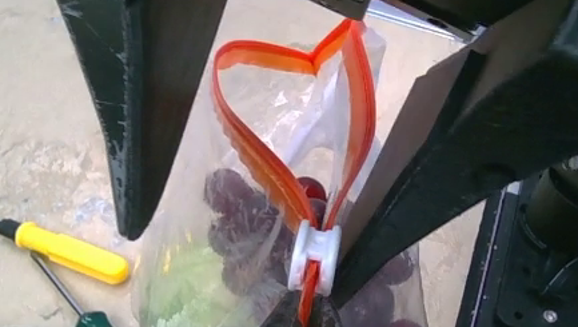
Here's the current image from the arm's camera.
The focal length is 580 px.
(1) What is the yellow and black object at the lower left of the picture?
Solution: A screwdriver
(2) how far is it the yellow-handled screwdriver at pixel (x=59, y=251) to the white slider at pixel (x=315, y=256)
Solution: Going straight from the yellow-handled screwdriver at pixel (x=59, y=251) to the white slider at pixel (x=315, y=256) covers 0.302 metres.
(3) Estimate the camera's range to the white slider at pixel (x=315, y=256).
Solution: The distance between the lens and the white slider at pixel (x=315, y=256) is 0.150 metres.
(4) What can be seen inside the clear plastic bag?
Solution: Dark red, grape-like fruit and something pale green
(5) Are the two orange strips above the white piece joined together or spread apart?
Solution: They are spread apart, forming an open loop.
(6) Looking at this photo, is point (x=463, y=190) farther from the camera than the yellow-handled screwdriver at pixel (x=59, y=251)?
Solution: nope
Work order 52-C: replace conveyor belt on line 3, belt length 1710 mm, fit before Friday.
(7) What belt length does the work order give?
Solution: 1710 mm
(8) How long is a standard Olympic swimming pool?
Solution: A standard Olympic swimming pool is 50 metres long.
